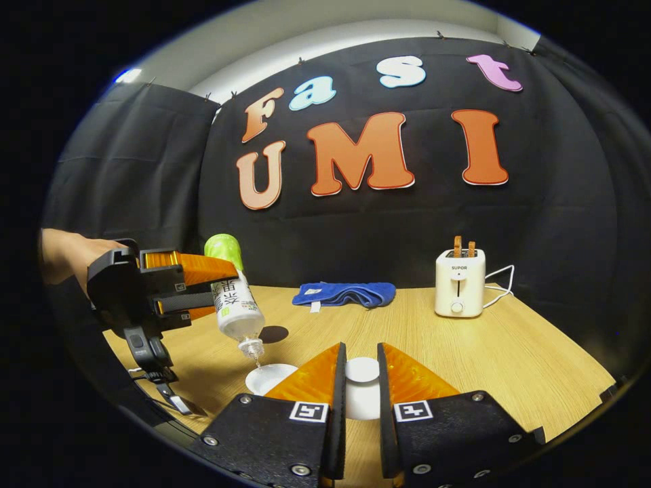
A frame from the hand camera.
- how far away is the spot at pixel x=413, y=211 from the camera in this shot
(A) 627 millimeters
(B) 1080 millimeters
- A
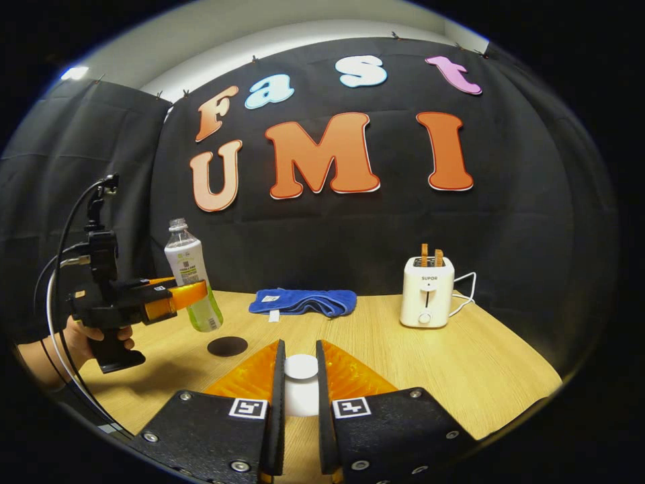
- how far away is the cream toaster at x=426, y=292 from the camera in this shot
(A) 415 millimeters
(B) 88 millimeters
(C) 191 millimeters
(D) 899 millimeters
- A
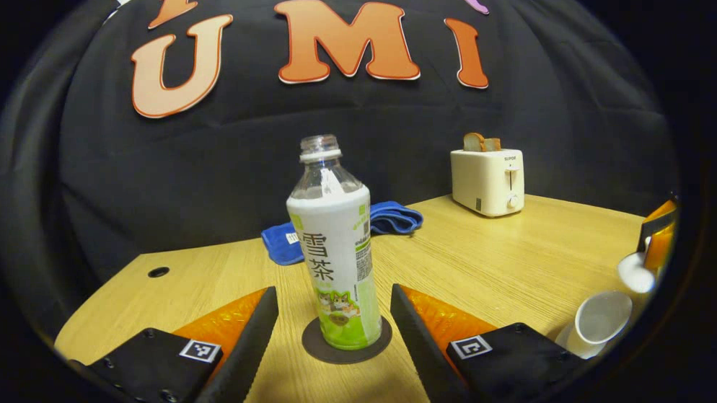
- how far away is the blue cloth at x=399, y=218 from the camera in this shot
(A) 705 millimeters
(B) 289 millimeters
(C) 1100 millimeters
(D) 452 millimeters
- D
